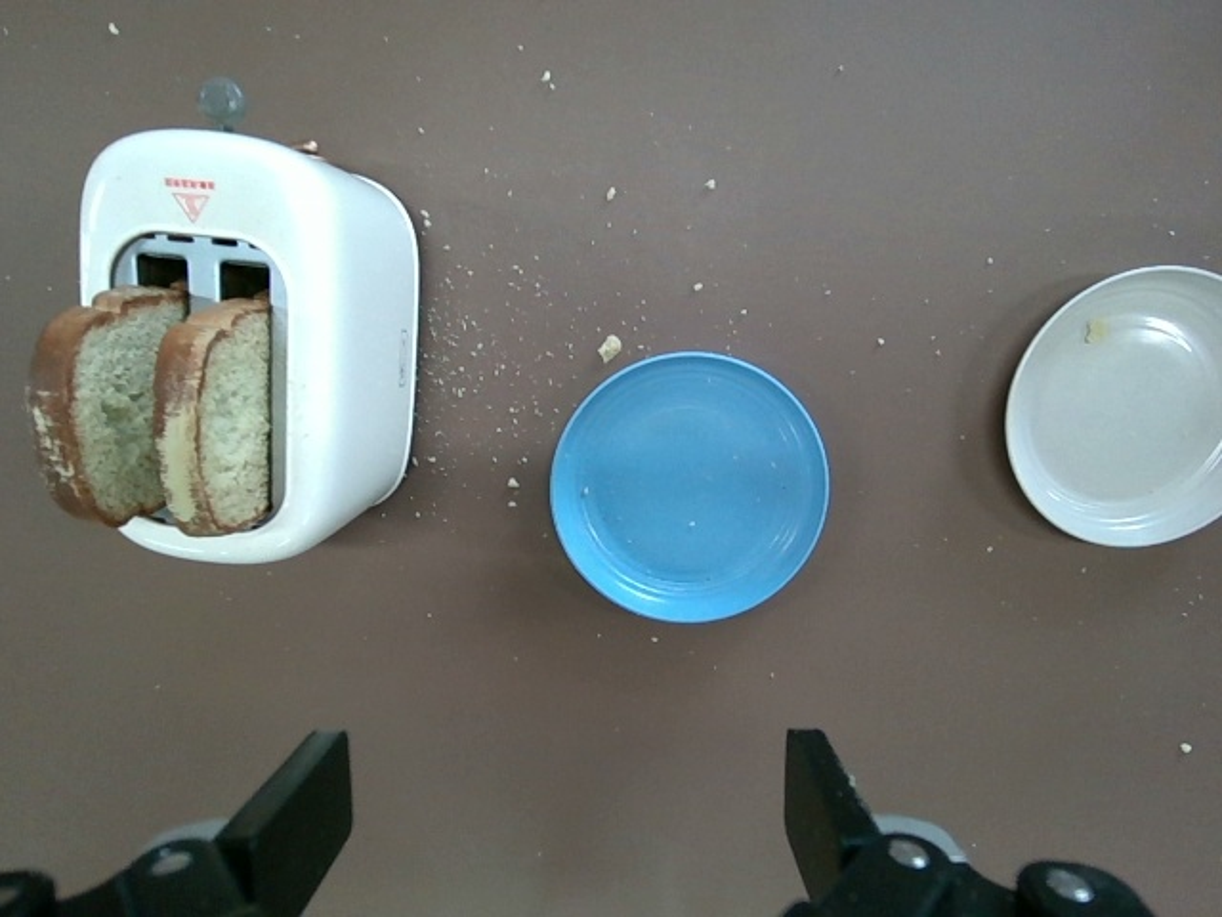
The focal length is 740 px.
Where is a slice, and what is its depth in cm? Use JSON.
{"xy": [96, 354], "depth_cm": 31.8}
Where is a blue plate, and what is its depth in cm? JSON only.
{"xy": [690, 469], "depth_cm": 54.1}
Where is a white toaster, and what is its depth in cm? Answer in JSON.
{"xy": [235, 214], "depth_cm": 35.7}
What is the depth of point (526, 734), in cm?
59.5
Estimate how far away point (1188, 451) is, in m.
0.525
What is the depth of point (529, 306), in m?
0.522
